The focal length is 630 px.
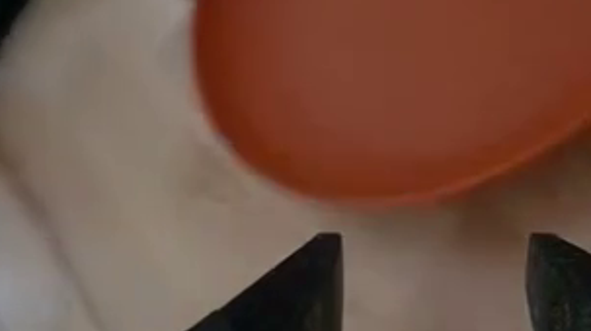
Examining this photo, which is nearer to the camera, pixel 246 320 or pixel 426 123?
pixel 246 320

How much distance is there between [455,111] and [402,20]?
0.047 m

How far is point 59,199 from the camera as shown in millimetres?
341

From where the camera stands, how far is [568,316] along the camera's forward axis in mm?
83

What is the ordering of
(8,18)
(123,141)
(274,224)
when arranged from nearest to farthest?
(274,224) → (123,141) → (8,18)

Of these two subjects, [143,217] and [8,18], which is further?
[8,18]

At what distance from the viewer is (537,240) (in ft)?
0.326

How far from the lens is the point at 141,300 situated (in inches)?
10.82

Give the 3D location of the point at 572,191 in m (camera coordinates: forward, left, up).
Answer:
(0.172, -0.079, -0.008)

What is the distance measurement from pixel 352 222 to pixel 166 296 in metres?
0.091

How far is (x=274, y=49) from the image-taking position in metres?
0.249

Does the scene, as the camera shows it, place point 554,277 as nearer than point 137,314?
Yes

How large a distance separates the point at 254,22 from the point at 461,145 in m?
0.109

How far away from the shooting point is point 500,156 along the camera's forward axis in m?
0.174

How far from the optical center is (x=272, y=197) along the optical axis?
247mm

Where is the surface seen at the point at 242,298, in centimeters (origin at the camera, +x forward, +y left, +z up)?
(8.2, 0.6, -1.7)

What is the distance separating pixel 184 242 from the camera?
0.270 m

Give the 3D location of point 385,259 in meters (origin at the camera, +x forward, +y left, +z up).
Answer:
(0.205, -0.030, -0.031)

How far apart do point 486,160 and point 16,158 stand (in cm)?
29.5

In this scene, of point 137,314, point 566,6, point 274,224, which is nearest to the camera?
point 566,6

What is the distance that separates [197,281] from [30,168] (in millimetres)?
160

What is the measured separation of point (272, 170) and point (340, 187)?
2.7cm

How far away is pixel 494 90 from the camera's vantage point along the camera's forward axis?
0.186m
